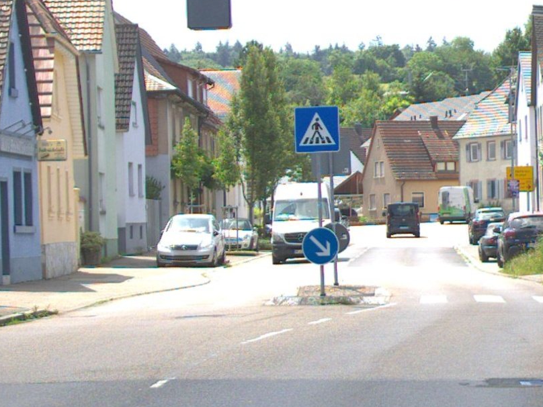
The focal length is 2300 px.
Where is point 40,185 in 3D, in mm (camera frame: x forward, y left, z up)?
(52478, 5211, 405)

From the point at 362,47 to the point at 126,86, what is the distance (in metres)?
39.9

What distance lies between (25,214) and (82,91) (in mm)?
11390

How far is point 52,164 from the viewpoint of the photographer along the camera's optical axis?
176ft

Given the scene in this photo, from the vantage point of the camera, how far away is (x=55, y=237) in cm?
5352

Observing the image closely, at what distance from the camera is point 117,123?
73.4 meters

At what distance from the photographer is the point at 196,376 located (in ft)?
67.5

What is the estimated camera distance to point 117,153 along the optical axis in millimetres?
73397

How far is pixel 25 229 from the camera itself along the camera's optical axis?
165 feet

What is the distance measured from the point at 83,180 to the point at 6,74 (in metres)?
11.1

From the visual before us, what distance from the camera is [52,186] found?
53.8 meters

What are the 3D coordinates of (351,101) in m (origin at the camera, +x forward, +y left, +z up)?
(37.37, -1.29, 1.64)

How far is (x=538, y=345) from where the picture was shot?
25633mm

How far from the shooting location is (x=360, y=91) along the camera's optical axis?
37287 mm

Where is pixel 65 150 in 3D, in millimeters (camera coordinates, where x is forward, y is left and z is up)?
(54163, 4800, 1227)

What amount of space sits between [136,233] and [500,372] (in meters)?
59.4
